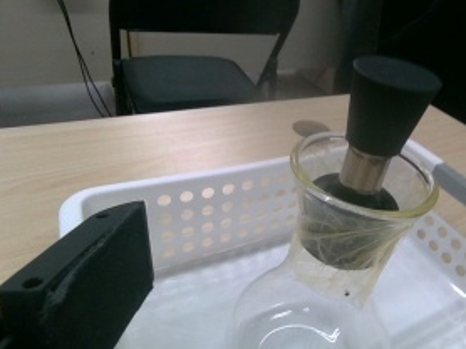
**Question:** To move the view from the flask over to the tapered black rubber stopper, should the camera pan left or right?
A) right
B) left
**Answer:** A

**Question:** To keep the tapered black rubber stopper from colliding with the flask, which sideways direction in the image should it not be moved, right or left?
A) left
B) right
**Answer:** A

